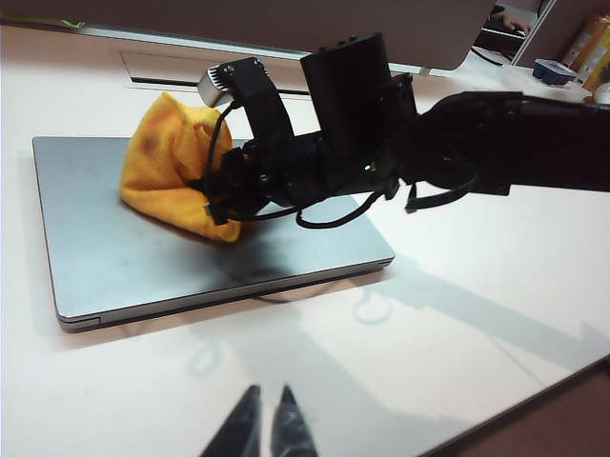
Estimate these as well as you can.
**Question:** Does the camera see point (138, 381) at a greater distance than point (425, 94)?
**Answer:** No

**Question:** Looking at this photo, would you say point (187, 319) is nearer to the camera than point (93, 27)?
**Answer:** Yes

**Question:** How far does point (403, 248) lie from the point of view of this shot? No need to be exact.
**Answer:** 0.53 m

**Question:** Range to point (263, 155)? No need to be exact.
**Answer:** 0.35 m

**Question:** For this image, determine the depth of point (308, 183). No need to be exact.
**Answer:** 0.35 m

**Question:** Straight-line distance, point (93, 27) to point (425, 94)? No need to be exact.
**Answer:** 0.66 m

